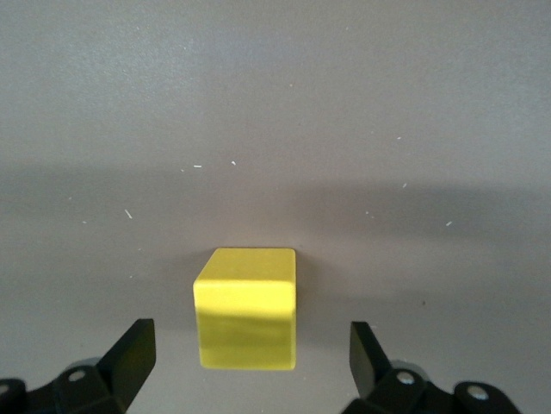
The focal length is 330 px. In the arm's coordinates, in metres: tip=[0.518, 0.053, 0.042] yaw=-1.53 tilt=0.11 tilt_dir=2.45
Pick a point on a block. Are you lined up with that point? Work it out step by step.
Block: at (247, 306)
Going straight down, the gripper lands at: (256, 326)
Offset right in the picture ≈ -0.005 m
Offset up in the picture ≈ 0.010 m
Picture right, in the arm's axes = (cos(yaw), sin(yaw)) = (cos(-1.53), sin(-1.53)) = (0.041, -0.999)
Picture up, in the arm's axes = (-sin(yaw), cos(yaw)) = (0.999, 0.041)
Move = offset right * picture right + offset up * picture up = -0.005 * (0.041, -0.999) + 0.010 * (0.999, 0.041) = (0.010, 0.005) m
New position = tip + move = (0.518, 0.053) + (0.010, 0.005) = (0.528, 0.058) m
Length of the move = sqrt(0.010^2 + 0.005^2) = 0.011 m
Lined up (within 0.02 m)? 0.011 < 0.02, so yes
